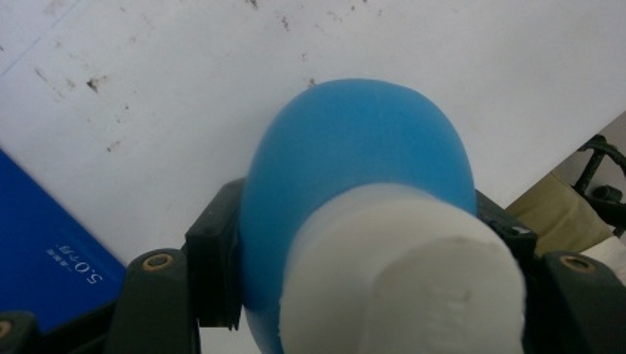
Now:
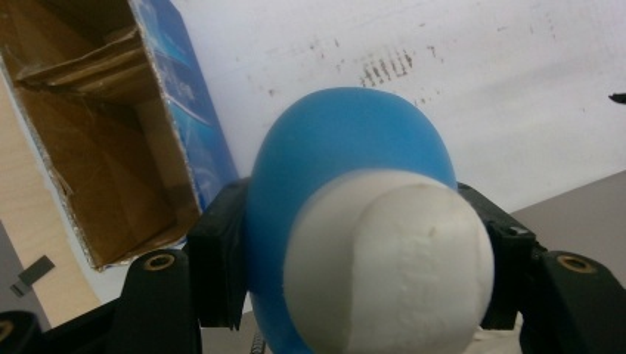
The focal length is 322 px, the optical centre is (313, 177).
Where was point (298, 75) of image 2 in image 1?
[126, 33]
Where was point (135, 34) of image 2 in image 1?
out of view
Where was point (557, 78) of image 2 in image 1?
out of view
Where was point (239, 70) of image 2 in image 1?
[14, 65]
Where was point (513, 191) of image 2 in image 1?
[593, 92]
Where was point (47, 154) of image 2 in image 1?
out of view
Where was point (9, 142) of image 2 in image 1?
out of view
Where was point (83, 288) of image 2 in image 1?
out of view
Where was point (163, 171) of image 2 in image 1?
out of view
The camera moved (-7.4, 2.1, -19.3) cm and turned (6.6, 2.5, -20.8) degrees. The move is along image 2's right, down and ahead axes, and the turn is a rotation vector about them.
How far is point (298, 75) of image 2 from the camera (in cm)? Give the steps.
Same point in image 1: (126, 33)
Lens distortion: small
With the camera's turn undone = (126, 33) rotated by (-6.6, -2.5, 20.8) degrees = (173, 16)
Parallax in x = 173 - 298 = -125 px
Pixels from centre = 173 - 313 = -140 px
Depth = (focal length · move right - pixels from centre · move ahead) / parallax = (322 · (-7.4) - (-140) · (-19.3)) / (-125) = (-2382.8 - 2702) / (-125) = -5084.8 / (-125) = 40.7 cm
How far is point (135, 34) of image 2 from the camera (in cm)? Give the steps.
Same point in image 1: out of view, so can't triangulate
Depth ≈ 23.4 cm
